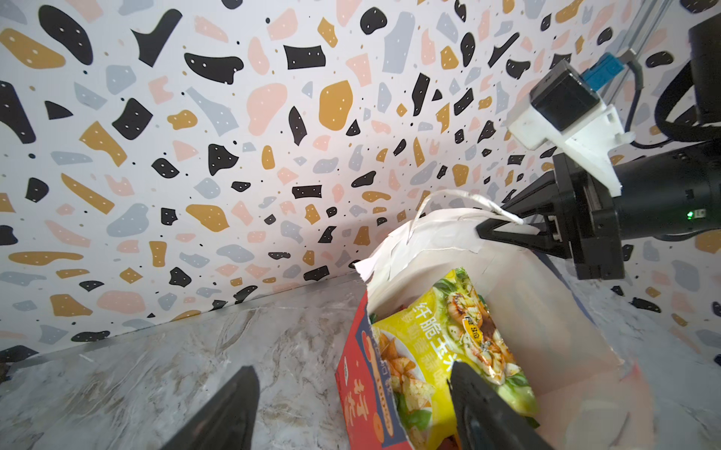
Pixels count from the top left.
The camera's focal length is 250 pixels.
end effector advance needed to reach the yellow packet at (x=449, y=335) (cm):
12.5
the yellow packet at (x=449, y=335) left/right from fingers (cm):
9.5 right
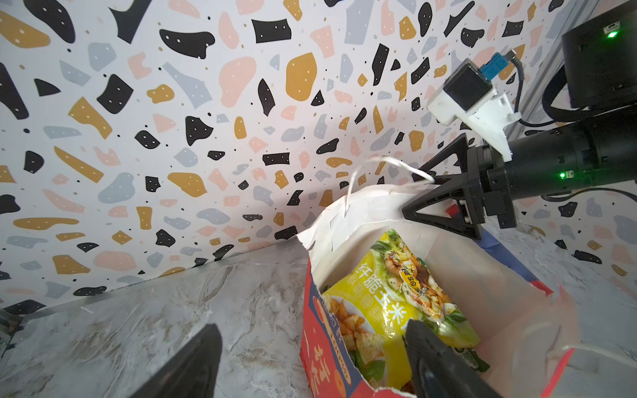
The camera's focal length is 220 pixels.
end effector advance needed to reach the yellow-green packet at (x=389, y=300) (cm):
10.4
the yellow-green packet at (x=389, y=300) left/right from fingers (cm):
7.7 right
